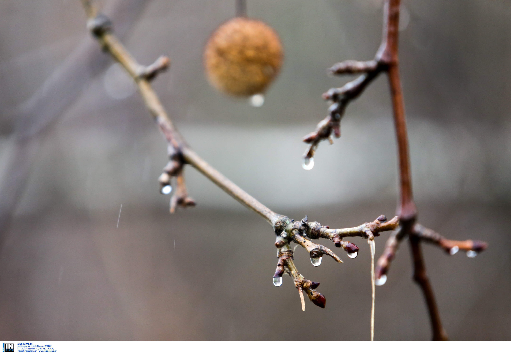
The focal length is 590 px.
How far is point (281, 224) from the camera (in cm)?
11.9
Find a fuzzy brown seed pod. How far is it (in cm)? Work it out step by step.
Position in the image: (242, 57)
Endpoints: (215, 87), (270, 27)
Span in pixels = √((270 - 215)² + (87 - 27)²) = 81 px
True span ≈ 2.8 cm
Depth = focal length · true span / span in pixels = 590 · 2.8 / 81 = 20.4 cm
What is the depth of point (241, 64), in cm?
20.0
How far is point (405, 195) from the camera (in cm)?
10.2
